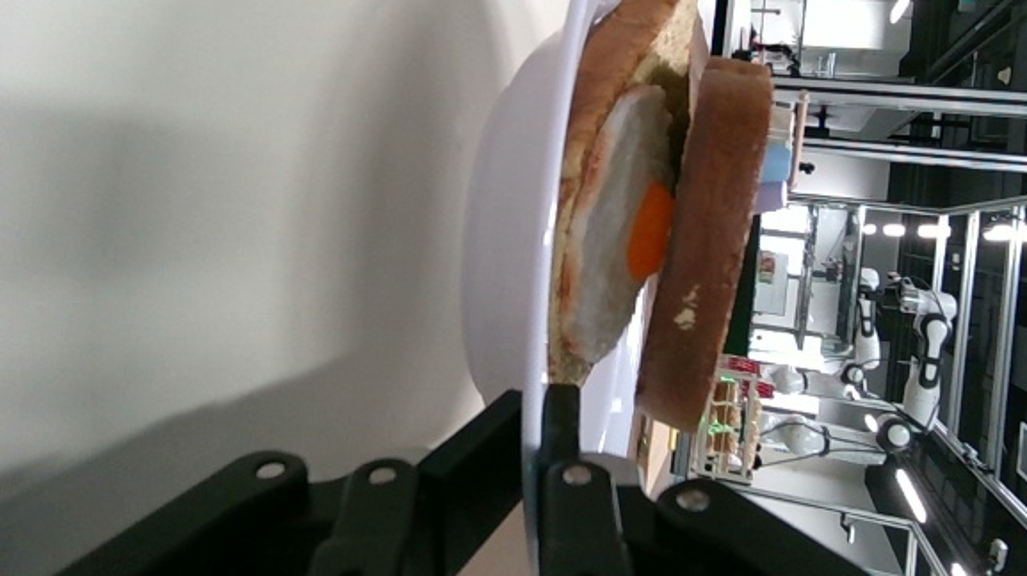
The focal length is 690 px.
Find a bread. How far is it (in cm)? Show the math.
Location: (721, 162)
Edges: (669, 423), (743, 63)
Span in the image = √((743 - 669)² + (423 - 63)²) = 368 px
Real span ≈ 8.8 cm
Depth = focal length × real span / span in the image = 690 × 8.8 / 368 = 16.5 cm
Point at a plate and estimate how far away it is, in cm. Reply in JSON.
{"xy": [511, 205], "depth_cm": 16.4}
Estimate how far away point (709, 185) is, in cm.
15.4
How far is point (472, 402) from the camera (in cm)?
29.6
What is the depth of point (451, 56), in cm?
24.7
